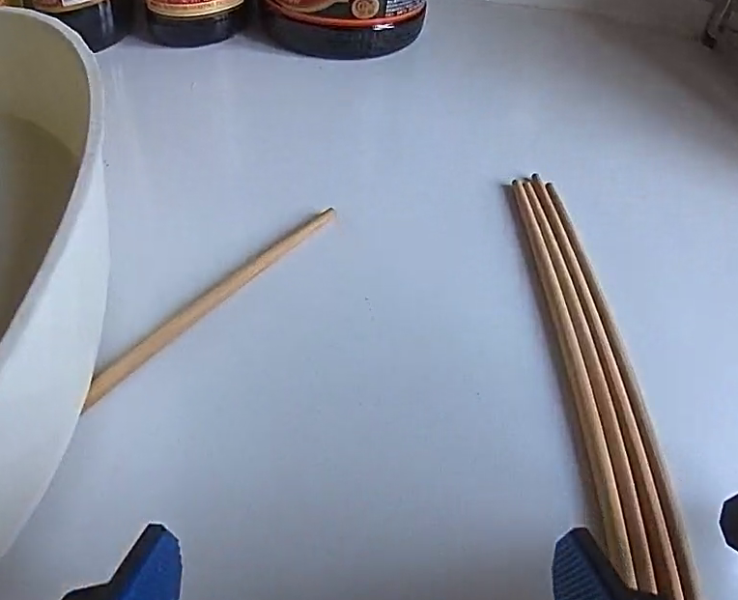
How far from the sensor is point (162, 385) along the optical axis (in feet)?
0.645

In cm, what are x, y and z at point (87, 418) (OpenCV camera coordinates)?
(-9.8, 3.9, 18.6)

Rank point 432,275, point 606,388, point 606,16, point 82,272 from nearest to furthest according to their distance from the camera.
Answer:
point 82,272, point 606,388, point 432,275, point 606,16

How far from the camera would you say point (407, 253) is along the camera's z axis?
24.3 centimetres

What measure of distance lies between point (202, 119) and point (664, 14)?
39.7cm

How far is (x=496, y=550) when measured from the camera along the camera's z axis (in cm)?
17.5

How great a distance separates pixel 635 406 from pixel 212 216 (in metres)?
0.188

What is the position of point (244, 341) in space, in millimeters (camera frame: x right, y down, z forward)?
(-45, 15, 211)

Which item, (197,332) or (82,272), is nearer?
(82,272)

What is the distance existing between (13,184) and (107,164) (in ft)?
0.175

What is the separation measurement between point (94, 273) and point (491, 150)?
0.205 metres

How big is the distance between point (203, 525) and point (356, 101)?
22.4 cm

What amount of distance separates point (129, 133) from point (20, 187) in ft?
0.243

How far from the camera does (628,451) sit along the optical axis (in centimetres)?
19.7

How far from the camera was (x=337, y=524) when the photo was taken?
175 mm

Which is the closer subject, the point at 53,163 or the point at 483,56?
the point at 53,163

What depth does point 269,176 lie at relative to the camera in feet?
0.860

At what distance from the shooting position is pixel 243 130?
0.281 m

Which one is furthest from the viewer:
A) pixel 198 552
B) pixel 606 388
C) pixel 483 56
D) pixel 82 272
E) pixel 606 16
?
pixel 606 16

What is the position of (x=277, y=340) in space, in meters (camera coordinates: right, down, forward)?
(-0.033, 0.014, 0.212)

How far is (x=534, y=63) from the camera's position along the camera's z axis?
13.93 inches

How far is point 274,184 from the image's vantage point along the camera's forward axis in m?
0.259

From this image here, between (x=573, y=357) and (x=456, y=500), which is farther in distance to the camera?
(x=573, y=357)
